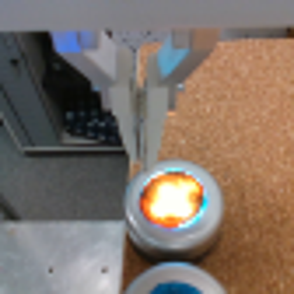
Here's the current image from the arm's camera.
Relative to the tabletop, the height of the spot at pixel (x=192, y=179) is 40 millimeters.
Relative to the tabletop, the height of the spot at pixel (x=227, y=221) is 0 millimeters.
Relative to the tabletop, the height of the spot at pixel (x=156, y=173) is 40 millimeters.
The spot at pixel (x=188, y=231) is 39 millimeters above the tabletop.
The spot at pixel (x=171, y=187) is 42 millimeters above the tabletop.
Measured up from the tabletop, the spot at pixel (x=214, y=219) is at 36 millimeters.
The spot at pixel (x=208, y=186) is 38 millimeters above the tabletop.
